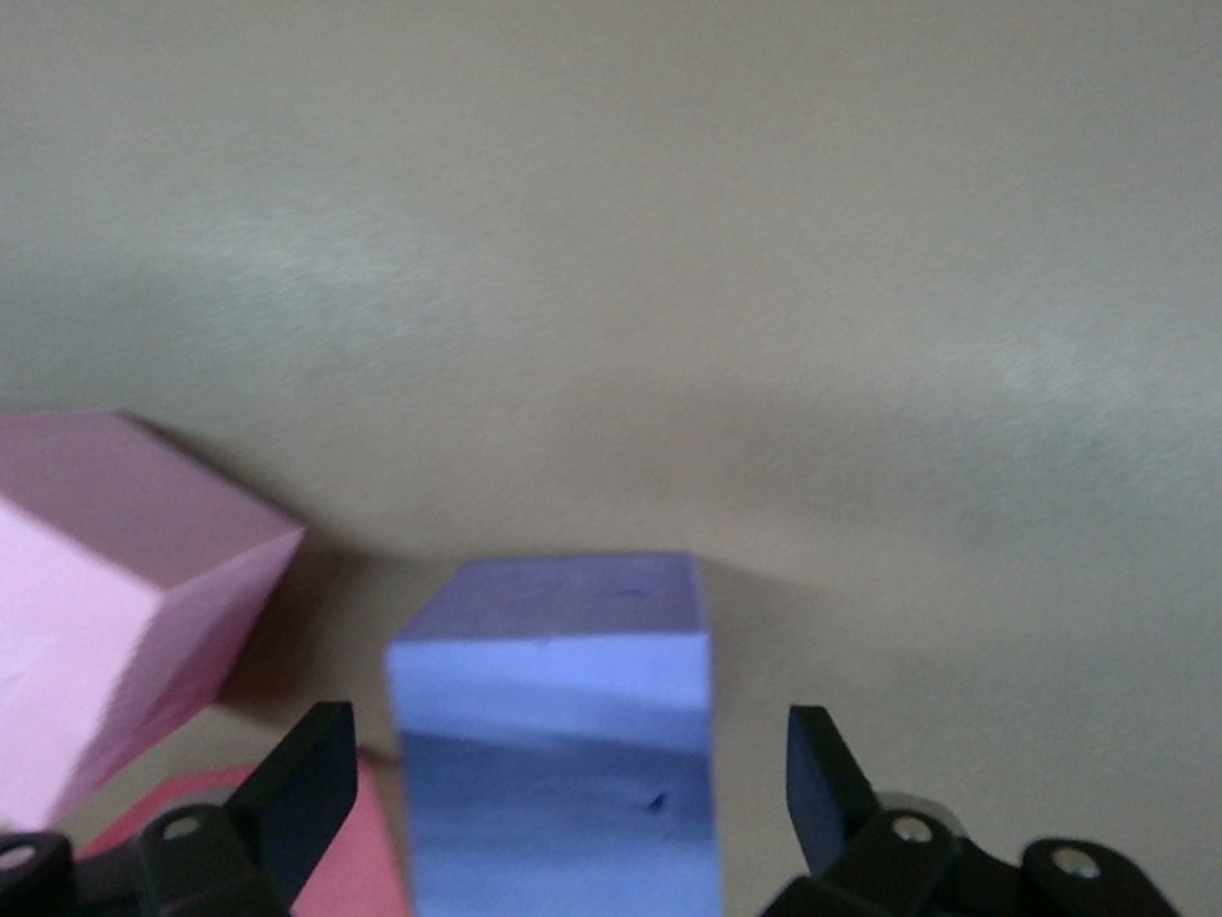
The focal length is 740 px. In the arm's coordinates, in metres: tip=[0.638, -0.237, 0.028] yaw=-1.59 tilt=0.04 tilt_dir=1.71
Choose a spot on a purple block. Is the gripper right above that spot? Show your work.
Purple block: at (556, 747)
Going straight down, the gripper lands at: (570, 746)
Error right in the image ≈ 0.001 m
Error up in the image ≈ 0.012 m
Image right, in the arm's axes = (cos(yaw), sin(yaw)) = (cos(-1.59), sin(-1.59)) = (-0.019, -1.000)
Image up, in the arm's axes = (-sin(yaw), cos(yaw)) = (1.000, -0.019)
Move = error right * image right + error up * image up = 0.001 * (-0.019, -1.000) + 0.012 * (1.000, -0.019) = (0.012, -0.001) m
Target = tip + move = (0.638, -0.237) + (0.012, -0.001) = (0.650, -0.238) m
Length of the move = sqrt(0.012^2 + (-0.001)^2) = 0.012 m
Lined up (within 0.02 m)? 0.012 < 0.02, so yes
